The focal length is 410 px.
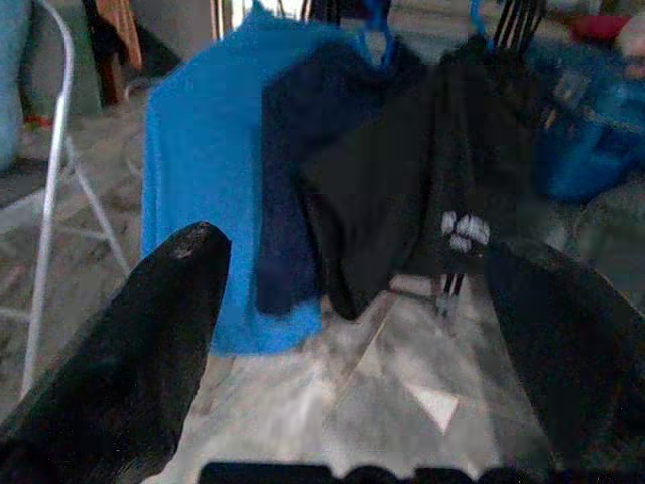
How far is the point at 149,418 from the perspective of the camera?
0.07m

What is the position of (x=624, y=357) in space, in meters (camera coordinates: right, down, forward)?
(0.046, 0.018, 0.062)

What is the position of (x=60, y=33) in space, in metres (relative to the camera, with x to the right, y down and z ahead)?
(-0.511, -0.397, 0.803)

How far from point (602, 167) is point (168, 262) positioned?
1016 mm

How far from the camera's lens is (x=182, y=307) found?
0.242 ft

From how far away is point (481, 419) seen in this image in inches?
36.57

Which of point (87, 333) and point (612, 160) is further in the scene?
point (612, 160)

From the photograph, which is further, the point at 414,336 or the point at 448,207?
the point at 414,336

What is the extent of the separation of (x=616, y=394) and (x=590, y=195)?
1005 millimetres

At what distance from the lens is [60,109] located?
822mm

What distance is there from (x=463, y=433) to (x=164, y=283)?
98.8 centimetres

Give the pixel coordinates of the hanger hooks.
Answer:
[375, 27]

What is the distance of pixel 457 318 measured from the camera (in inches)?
46.88

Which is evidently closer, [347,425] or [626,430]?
[626,430]

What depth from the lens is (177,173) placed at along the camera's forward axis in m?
0.64

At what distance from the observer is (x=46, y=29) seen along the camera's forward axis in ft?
2.62

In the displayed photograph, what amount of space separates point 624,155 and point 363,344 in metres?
0.72

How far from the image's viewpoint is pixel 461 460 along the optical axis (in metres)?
0.85
